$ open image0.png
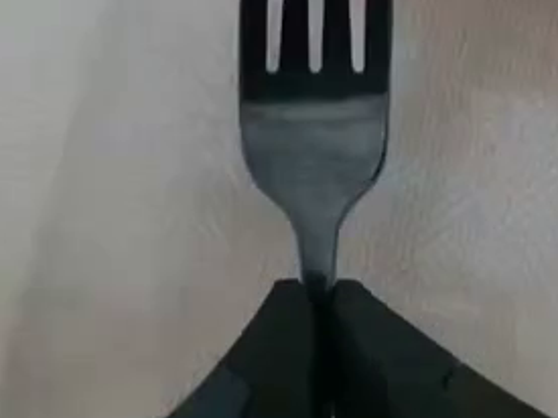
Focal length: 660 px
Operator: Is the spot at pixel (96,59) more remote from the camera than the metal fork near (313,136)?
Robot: yes
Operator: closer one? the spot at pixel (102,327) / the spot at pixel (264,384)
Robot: the spot at pixel (264,384)
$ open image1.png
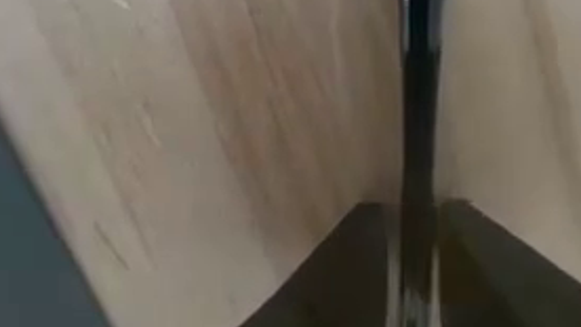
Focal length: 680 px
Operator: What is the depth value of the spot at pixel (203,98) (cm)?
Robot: 9.8cm
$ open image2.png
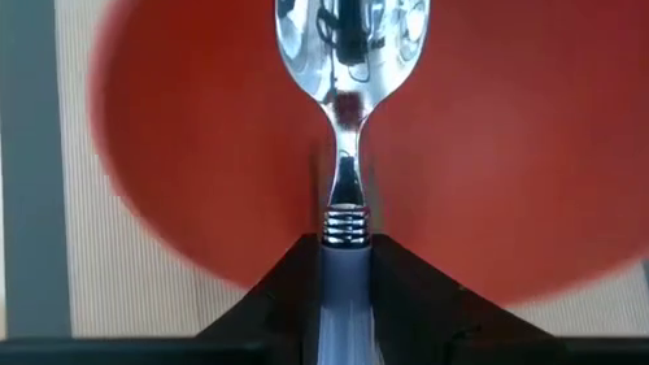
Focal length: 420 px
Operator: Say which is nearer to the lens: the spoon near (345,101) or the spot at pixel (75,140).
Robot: the spoon near (345,101)
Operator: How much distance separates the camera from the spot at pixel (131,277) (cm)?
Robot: 16.3cm
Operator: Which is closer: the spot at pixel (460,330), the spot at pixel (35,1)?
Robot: the spot at pixel (460,330)
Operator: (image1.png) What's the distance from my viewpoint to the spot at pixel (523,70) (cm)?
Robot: 9.5cm
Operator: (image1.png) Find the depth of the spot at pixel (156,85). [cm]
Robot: 9.8cm
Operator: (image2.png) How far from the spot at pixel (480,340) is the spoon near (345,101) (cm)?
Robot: 6.8cm
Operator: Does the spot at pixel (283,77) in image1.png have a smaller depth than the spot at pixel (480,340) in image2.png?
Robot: no
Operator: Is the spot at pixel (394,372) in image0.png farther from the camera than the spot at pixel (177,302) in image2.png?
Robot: no
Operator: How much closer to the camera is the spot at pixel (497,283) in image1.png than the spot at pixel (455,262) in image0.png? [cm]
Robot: 5.3cm
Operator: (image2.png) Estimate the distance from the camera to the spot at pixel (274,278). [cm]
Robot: 7.9cm
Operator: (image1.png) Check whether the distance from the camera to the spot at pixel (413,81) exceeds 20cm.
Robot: no
